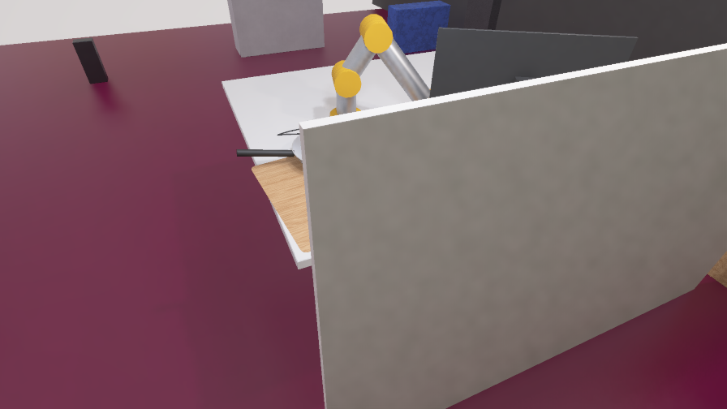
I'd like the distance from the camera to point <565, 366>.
The camera is 5.2 feet from point <565, 366>.
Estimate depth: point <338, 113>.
4.8 feet, roughly.
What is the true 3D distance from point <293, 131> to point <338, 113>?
Somewhere around 0.6 feet.
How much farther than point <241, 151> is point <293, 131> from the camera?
Point <293, 131> is farther by 0.8 feet.
